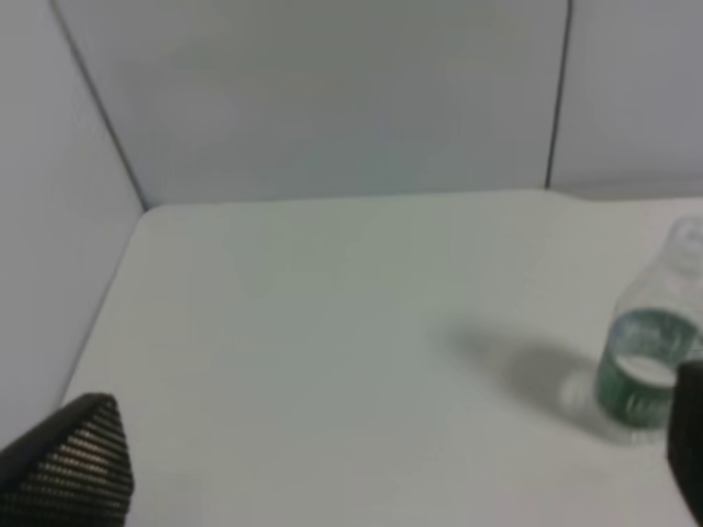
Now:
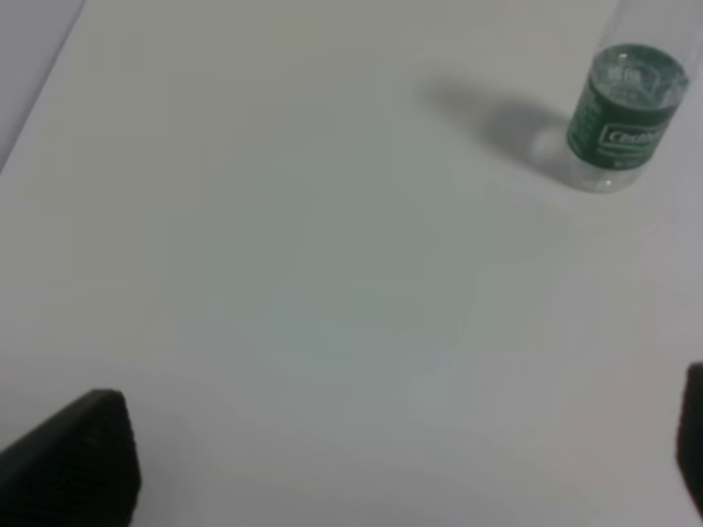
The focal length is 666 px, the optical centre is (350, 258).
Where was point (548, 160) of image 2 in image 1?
[578, 412]
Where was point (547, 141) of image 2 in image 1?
[575, 386]
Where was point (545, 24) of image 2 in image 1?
[556, 246]
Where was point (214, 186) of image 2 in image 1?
[235, 468]
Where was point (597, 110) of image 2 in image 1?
[619, 382]
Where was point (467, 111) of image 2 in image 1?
[487, 355]
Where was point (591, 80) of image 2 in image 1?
[611, 352]
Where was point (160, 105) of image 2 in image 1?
[181, 373]
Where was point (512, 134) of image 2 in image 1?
[536, 381]
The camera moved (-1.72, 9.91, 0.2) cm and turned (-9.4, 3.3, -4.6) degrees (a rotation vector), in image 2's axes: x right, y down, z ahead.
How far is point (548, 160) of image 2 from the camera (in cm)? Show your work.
Match in image 1: (578, 412)
Lens distortion: small
Without the rotation = (578, 412) rotated by (9.4, -3.3, 4.6) degrees = (523, 314)
Parallax in y = 314 - 160 = 154 px
Pixels from centre = 314 - 258 = 56 px
Depth = (focal length * move down - pixels from centre * move ahead) / parallax = (666 * 9.91 - 56 * 0.2) / 154 = (6600.06 - 11.2) / 154 = 6588.86 / 154 = 42.8 cm
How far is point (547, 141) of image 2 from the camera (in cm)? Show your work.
Match in image 1: (575, 386)
Lens distortion: small
Without the rotation = (575, 386) rotated by (9.4, -3.3, 4.6) degrees = (523, 289)
Parallax in y = 289 - 141 = 148 px
Pixels from centre = 289 - 258 = 31 px
Depth = (focal length * move down - pixels from centre * move ahead) / parallax = (666 * 9.91 - 31 * 0.2) / 148 = (6600.06 - 6.2) / 148 = 6593.86 / 148 = 44.6 cm
